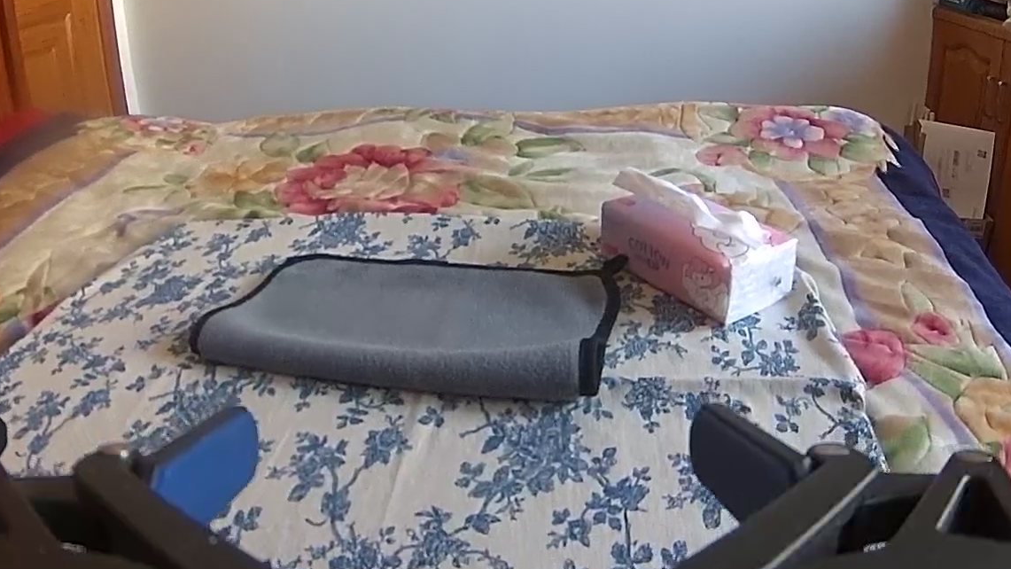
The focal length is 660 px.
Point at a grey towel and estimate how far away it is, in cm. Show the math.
Pixel: (412, 324)
Endpoints: (198, 322), (610, 331)
Apparent size = sqrt((610 - 198)^2 + (331 - 322)^2) = 412 px
Actual size: about 31.0 cm
Depth = focal length * actual size / apparent size = 660 * 31.0 / 412 = 49.7 cm
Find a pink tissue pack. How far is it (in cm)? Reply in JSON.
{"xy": [727, 264], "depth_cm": 47.0}
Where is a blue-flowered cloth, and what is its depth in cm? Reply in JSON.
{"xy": [373, 488], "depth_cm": 35.1}
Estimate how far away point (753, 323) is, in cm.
49.0
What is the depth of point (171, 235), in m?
0.704
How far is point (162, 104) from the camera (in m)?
2.029
